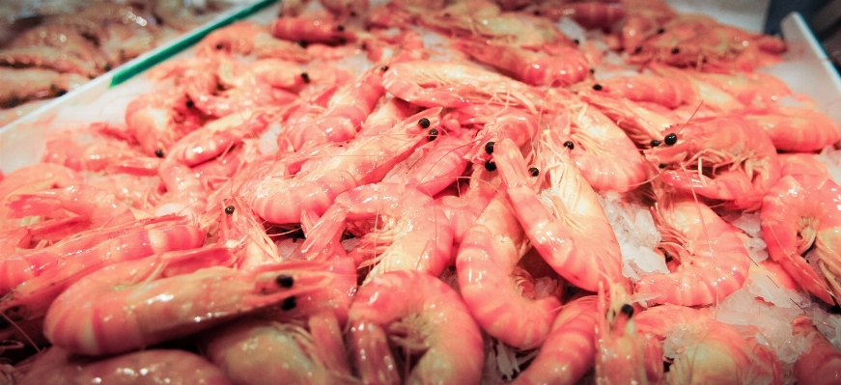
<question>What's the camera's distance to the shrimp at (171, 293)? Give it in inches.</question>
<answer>9</answer>
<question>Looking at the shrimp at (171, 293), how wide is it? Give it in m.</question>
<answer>0.03</answer>
